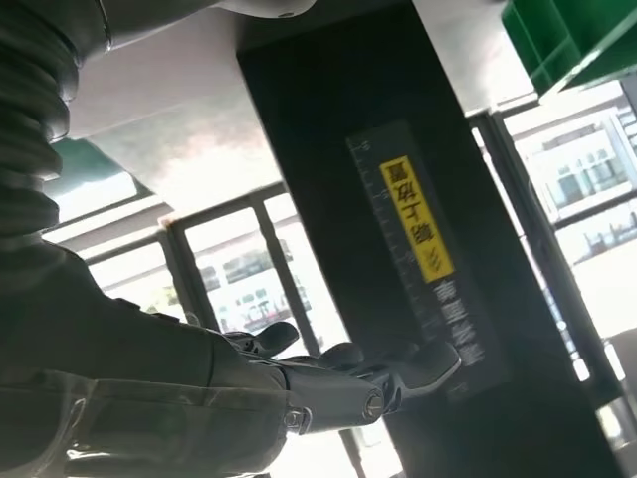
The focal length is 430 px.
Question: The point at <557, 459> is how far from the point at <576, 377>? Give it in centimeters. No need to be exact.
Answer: 5 cm.

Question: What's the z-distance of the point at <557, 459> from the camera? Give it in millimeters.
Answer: 243 mm.

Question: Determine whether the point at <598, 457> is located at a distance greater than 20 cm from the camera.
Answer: Yes.

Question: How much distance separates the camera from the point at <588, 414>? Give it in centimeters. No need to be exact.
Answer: 25 cm.

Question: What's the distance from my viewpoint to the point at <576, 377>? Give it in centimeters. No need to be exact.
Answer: 25 cm.

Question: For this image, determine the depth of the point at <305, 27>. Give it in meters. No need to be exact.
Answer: 0.30 m.

